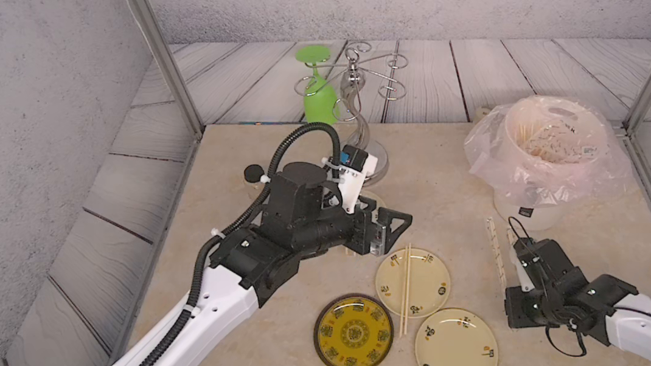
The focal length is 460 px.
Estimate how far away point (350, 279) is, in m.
0.95
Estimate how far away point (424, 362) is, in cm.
82.7
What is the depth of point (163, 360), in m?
0.44
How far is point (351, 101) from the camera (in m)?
0.99
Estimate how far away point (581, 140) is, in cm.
90.7
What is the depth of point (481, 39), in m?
1.08
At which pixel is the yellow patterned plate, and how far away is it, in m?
(355, 334), 0.874 m
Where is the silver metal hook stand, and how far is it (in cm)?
(356, 59), 91.0 cm
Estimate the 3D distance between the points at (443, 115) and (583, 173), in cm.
48.8
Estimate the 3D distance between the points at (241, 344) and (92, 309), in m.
0.28
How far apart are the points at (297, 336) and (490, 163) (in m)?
0.49
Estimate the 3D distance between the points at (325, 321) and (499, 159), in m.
0.46
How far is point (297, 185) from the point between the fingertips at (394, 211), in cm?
22.5
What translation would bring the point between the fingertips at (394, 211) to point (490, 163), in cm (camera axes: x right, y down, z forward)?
18.7, -7.5, 15.6
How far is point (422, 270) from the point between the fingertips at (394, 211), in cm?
26.3
